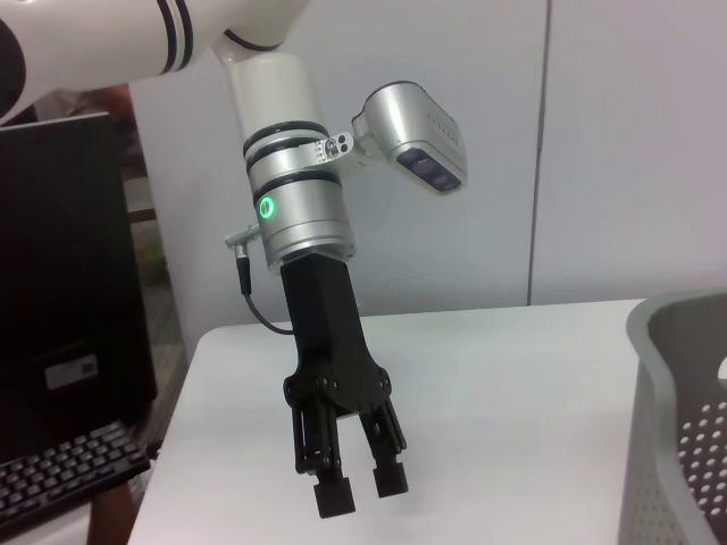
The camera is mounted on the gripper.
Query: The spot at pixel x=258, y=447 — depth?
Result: 563 mm.
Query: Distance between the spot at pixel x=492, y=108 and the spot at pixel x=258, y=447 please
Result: 387 mm.
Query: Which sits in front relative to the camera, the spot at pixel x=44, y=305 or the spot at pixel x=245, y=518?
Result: The spot at pixel x=245, y=518.
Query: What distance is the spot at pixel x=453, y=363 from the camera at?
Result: 644 mm.
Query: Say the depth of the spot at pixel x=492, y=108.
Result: 675 mm.
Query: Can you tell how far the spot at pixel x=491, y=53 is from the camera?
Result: 651 mm.
